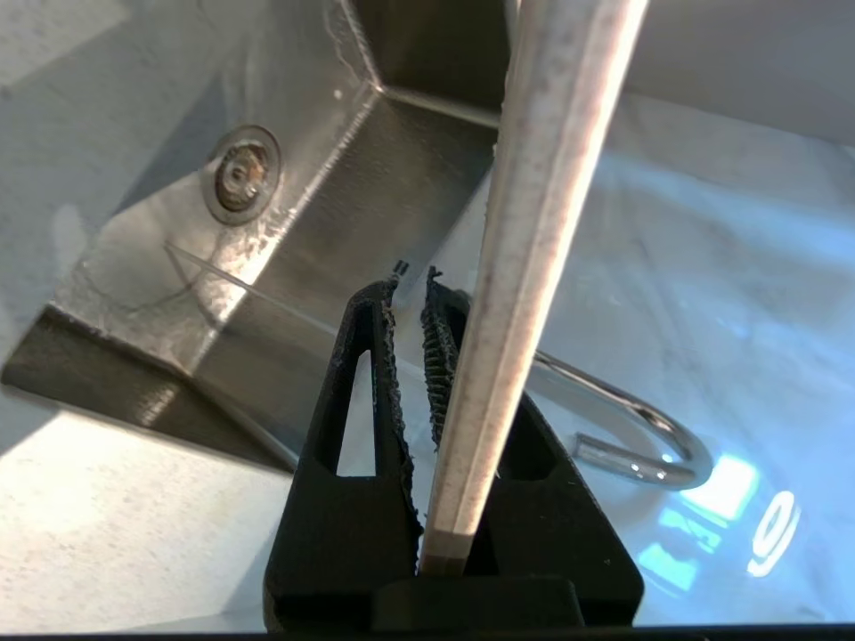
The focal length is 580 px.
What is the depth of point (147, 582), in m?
0.461
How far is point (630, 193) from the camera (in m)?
0.744
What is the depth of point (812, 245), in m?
0.643
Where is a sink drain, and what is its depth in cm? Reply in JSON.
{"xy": [241, 167], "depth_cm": 65.6}
